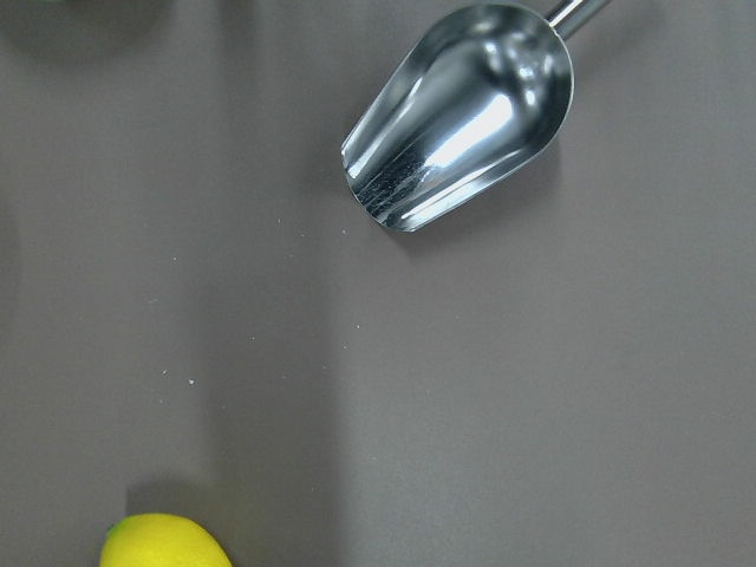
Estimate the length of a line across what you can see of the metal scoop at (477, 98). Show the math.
True size ≈ 9.5 cm
Edge pixels: (416, 45), (539, 152)
Apparent size = √((539 − 416)² + (152 − 45)²) = 163 px
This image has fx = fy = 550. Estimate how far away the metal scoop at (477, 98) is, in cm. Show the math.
Distance from the camera = focal length × true size ÷ apparent size = 550 × 9.5 ÷ 163 = 32.1 cm
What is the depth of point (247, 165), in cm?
36.1
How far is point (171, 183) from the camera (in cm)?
36.4
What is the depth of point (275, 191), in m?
0.360
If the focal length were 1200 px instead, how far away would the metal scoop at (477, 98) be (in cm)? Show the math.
Distance from the camera = focal length × true size ÷ apparent size = 1200 × 9.5 ÷ 163 = 69.9 cm
